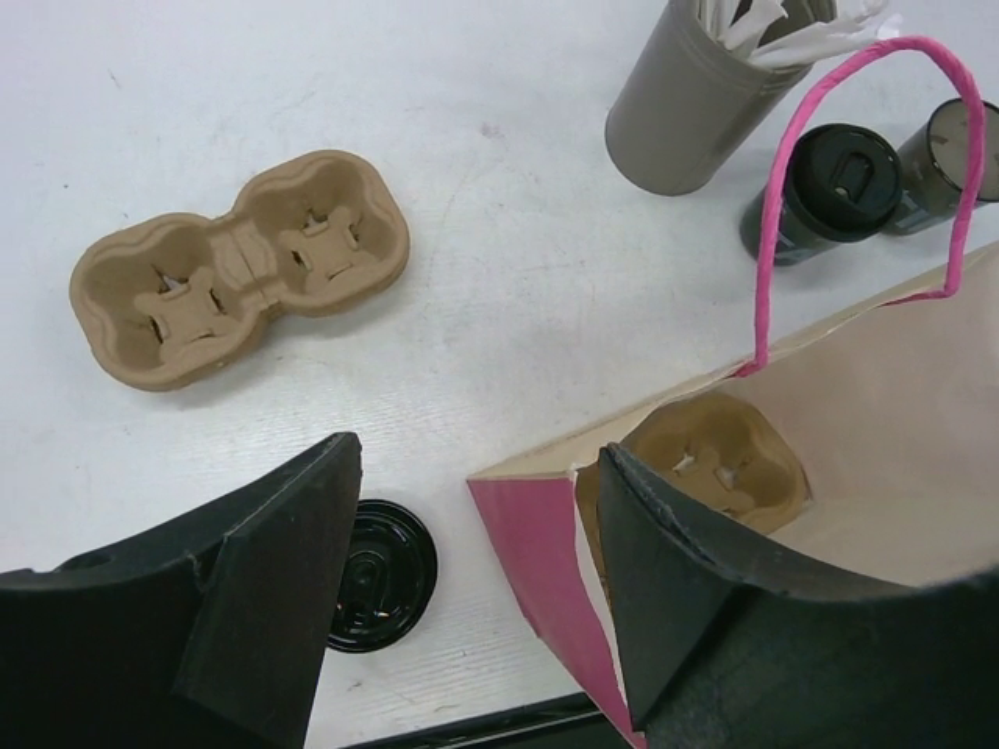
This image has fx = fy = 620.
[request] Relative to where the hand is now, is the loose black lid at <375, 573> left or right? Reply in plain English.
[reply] My answer: left.
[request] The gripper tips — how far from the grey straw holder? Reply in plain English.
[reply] Around 36.3 cm, I'd say.
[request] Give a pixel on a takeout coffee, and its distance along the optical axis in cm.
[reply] <828, 191>, 41.6 cm
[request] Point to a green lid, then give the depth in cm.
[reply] I can't tell, because I don't see any green lid.
